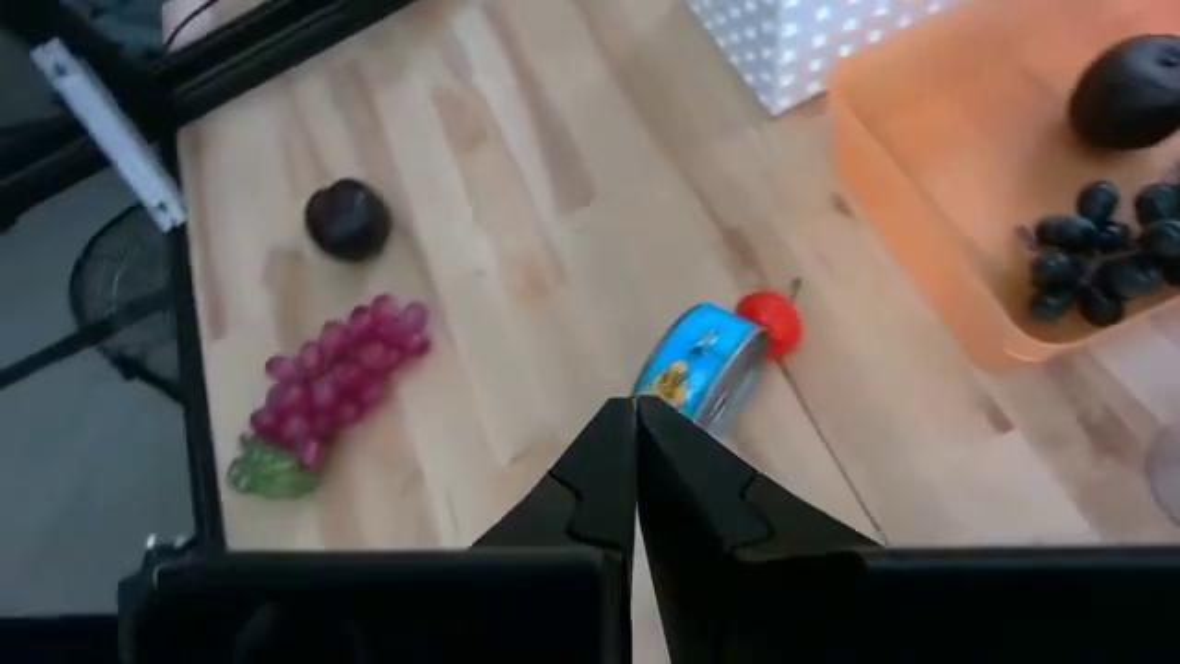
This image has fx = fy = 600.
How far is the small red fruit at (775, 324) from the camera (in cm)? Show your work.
Real size ≈ 3.6 cm
Edges: (754, 294), (794, 349)
Size in the image = √((794 − 754)² + (349 − 294)²) = 68 px
Distance = focal length × real size ÷ size in the image = 600 × 3.6 ÷ 68 = 31.8 cm
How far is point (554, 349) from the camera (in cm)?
38.0
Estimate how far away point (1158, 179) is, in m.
0.33
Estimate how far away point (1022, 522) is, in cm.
28.7
